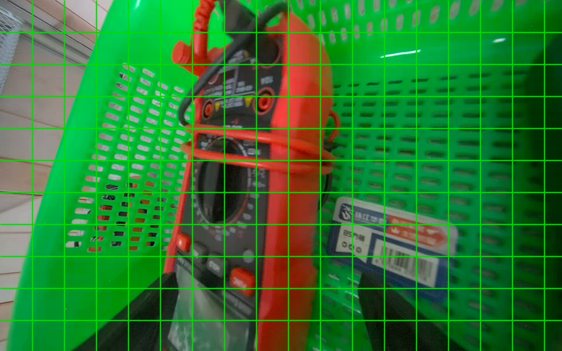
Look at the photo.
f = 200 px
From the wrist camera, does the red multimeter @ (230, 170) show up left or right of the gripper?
left
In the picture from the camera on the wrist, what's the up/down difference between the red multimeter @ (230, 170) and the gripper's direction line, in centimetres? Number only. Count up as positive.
4.9
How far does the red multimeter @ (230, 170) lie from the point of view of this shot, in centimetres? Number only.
8.8
